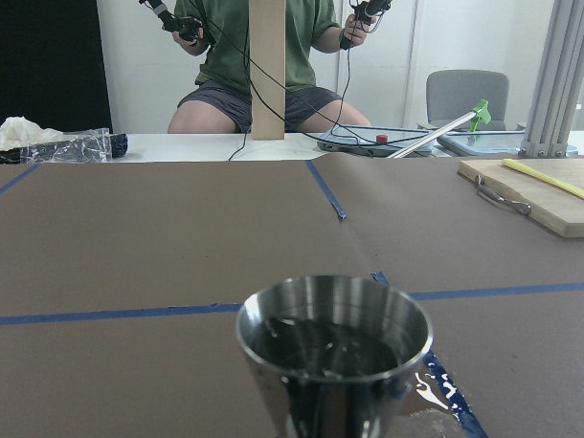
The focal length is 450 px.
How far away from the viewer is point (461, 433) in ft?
0.74

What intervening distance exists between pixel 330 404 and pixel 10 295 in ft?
0.94

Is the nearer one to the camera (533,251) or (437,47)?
(533,251)

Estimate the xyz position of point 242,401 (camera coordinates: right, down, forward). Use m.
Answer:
(-0.027, 0.100, 0.244)

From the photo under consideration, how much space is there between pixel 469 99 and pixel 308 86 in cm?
111.7

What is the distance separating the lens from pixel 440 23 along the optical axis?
253.2cm

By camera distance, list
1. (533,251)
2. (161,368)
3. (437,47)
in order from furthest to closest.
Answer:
(437,47)
(533,251)
(161,368)

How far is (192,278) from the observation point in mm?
364

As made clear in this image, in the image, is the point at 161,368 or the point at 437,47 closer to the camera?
the point at 161,368

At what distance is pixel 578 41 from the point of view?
66.6cm

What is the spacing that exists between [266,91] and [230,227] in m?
0.86

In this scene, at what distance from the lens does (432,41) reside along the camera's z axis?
256.4cm

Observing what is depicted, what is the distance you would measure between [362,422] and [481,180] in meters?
0.50

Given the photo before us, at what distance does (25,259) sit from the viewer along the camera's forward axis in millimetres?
388

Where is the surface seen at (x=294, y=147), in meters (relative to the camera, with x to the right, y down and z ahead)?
(0.007, -0.194, 1.214)

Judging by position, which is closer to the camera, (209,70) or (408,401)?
(408,401)

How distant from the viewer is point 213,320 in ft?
1.02

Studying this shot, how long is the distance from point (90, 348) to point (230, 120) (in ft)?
4.17

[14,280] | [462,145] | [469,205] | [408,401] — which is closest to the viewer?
[408,401]

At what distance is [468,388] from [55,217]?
0.43 meters

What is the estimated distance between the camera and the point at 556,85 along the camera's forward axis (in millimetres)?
690

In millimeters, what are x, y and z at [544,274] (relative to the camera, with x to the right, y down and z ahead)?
(215, 48, 379)

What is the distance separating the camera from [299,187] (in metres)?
0.58
